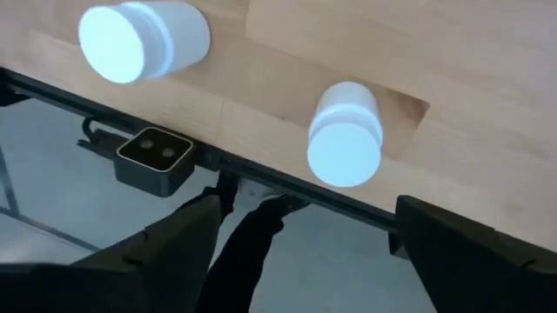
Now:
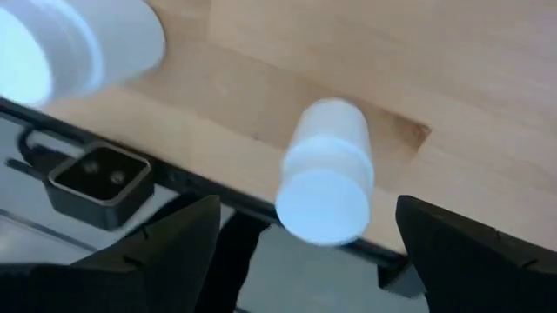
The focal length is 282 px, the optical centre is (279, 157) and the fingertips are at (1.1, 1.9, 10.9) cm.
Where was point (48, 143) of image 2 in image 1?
[107, 129]
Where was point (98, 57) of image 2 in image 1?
[170, 50]
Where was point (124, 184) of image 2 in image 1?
[175, 158]
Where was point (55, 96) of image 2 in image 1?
[141, 76]
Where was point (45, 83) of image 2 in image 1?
[139, 68]
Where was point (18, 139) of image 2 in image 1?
[82, 127]
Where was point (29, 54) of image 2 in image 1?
[128, 44]
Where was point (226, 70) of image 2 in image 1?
[259, 61]
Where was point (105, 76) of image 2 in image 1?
[171, 65]
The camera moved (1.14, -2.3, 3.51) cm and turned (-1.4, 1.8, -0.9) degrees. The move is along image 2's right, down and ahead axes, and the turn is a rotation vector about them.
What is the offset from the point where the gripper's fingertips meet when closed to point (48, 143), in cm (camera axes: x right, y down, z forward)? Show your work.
Match in image 1: (107, 129)
Lens distortion: small
Without the rotation = (107, 129) rotated by (1.4, -1.8, 0.9) degrees = (95, 119)
Parallax in x = 95 - 48 = 47 px
Pixels from centre = 95 - 279 = -184 px
Depth = (focal length * move right - pixels from centre * move ahead) / parallax = (282 * 1.14 - (-184) * 3.51) / 47 = (321.48 - (-645.84)) / 47 = 967.32 / 47 = 20.6 cm
Right of the camera ~ -17.1 cm
Down from the camera ~ -1.0 cm
From the fingertips = (right, down, depth) - fingertips = (-17.1, -1.0, 20.6) - (1.1, 1.9, 10.9) = (-18.2, -2.9, 9.7) cm
Between the fingers? no
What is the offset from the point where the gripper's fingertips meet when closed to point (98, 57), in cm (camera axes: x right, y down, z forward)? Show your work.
Match in image 1: (170, 50)
Lens distortion: small
Without the rotation = (170, 50) rotated by (1.4, -1.8, 0.9) degrees = (160, 39)
Parallax in x = 160 - 98 = 62 px
Pixels from centre = 160 - 279 = -119 px
Depth = (focal length * move right - pixels from centre * move ahead) / parallax = (282 * 1.14 - (-119) * 3.51) / 62 = (321.48 - (-417.69)) / 62 = 739.17 / 62 = 11.9 cm
Right of the camera = (x - centre x) * depth / focal length = (98 - 279) * 11.9 / 282 = -7.6 cm
Down from the camera = (y - centre y) * depth / focal length = (57 - 157) * 11.9 / 282 = -4.2 cm
From the fingertips = (right, down, depth) - fingertips = (-7.6, -4.2, 11.9) - (1.1, 1.9, 10.9) = (-8.7, -6.1, 1.0) cm
Between the fingers? no
